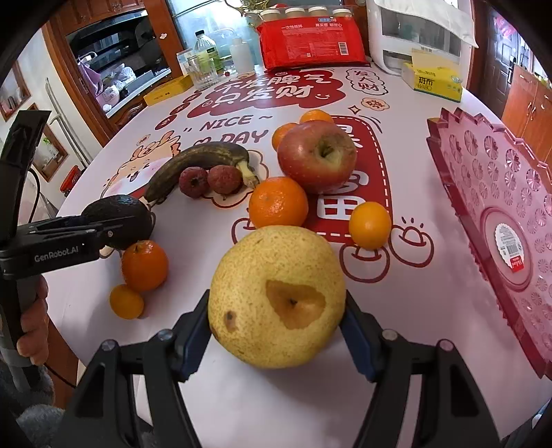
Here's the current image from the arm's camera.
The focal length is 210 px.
> Based on this photo, what's the distance between the red apple @ 317,155 and the yellow pear @ 276,296?
[A] 15.5 centimeters [B] 10.9 centimeters
[B]
> Along the viewing direction, how far away is the yellow pear @ 276,296?
[A] 4.4 centimeters [B] 8.3 centimeters
[B]
> Tell me how far into the scene the red apple @ 317,155 sits, measured from the camera.
[A] 14.5 centimeters [B] 29.2 centimeters
[A]
> I'm trying to figure out if the spot at 265,142 or the spot at 333,89 is closer to the camera. Which?
[A] the spot at 265,142 [B] the spot at 333,89
[A]
> Not the pixel distance, the real one: how far is the spot at 429,198 from the spot at 165,298?
[A] 26.1 centimeters [B] 16.3 centimeters
[A]
> Compute the depth of the spot at 187,260 in camera coordinates.
[A] 12.0 centimeters [B] 17.5 centimeters [C] 25.6 centimeters
[B]
> So how far away from us is the spot at 429,198 in this picture?
[A] 59.4 centimeters [B] 31.1 centimeters [C] 16.3 centimeters
[C]
> I'd like the distance from the camera to the spot at 165,298.
[A] 15.9 centimeters [B] 5.5 centimeters [C] 3.3 centimeters [D] 9.4 centimeters
[A]
